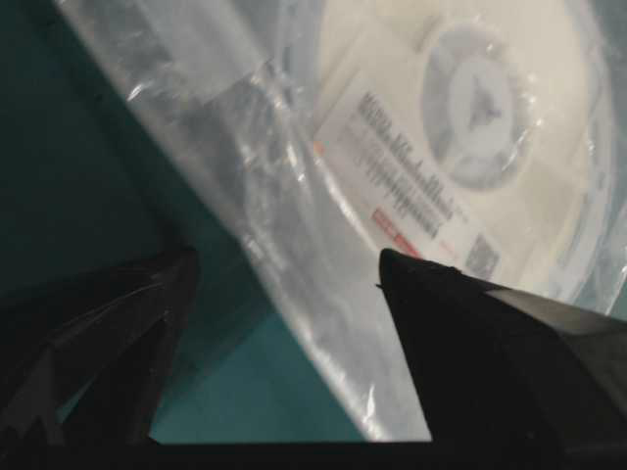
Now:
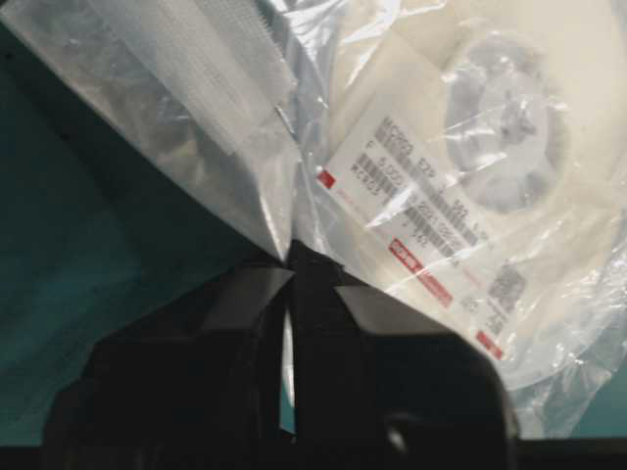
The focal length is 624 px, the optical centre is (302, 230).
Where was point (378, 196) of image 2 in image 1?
[361, 167]
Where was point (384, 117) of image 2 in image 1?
[365, 93]
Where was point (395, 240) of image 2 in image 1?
[377, 210]
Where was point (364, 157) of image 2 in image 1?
[348, 129]
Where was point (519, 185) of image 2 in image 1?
[488, 164]
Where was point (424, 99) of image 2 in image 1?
[401, 77]
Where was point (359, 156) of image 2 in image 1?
[343, 128]
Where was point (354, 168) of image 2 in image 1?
[339, 140]
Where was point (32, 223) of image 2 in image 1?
[53, 175]
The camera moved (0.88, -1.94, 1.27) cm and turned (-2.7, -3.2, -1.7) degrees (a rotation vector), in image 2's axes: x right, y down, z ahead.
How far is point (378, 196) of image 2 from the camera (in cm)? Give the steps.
Same point in image 1: (361, 167)
Lens distortion: small
Without the rotation = (361, 167) rotated by (2.7, 3.2, 1.7) degrees = (399, 139)
Shift in y = 139 - 196 = -57 px
Pixels from centre = 139 - 230 = -91 px
Depth = (focal length * move down - pixels from centre * move ahead) / shift = (624 * (-1.94) - (-91) * 1.27) / (-57) = (-1210.56 - (-115.57)) / (-57) = -1094.99 / (-57) = 19.2 cm
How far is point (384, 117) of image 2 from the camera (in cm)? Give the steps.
Same point in image 1: (365, 93)
Lens distortion: small
Without the rotation = (365, 93) rotated by (2.7, 3.2, 1.7) degrees = (406, 63)
Shift in y = 63 - 117 = -54 px
Pixels from centre = 63 - 230 = -167 px
Depth = (focal length * move down - pixels from centre * move ahead) / shift = (624 * (-1.94) - (-167) * 1.27) / (-54) = (-1210.56 - (-212.09)) / (-54) = -998.47 / (-54) = 18.5 cm
